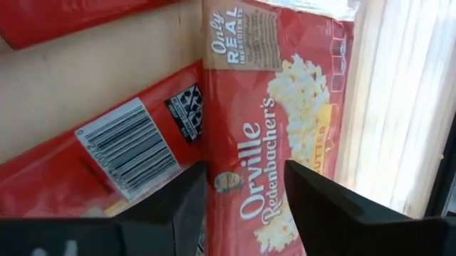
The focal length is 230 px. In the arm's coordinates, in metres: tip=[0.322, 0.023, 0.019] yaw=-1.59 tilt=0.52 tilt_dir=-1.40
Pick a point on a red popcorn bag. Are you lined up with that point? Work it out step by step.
Red popcorn bag: pixel (89, 173)
Where the gripper would land: (249, 168)
Offset right in the image ~ -0.065 m
Offset up in the image ~ 0.006 m, after correcting for the viewing angle (in raw pixels, the point is below the landing spot)
Image right, in the arm's axes = (cos(yaw), sin(yaw)) = (cos(-1.59), sin(-1.59)) = (-0.019, -1.000)
Image up, in the arm's axes = (-sin(yaw), cos(yaw)) = (1.000, -0.019)
Move = offset right * image right + offset up * image up = -0.065 * (-0.019, -1.000) + 0.006 * (1.000, -0.019) = (0.007, 0.065) m
Target = tip + move = (0.322, 0.023) + (0.007, 0.065) = (0.329, 0.088) m
Length of the move = sqrt(0.007**2 + 0.065**2) = 0.065 m
Lined up (within 0.02 m)? 0.065 >= 0.02, so no
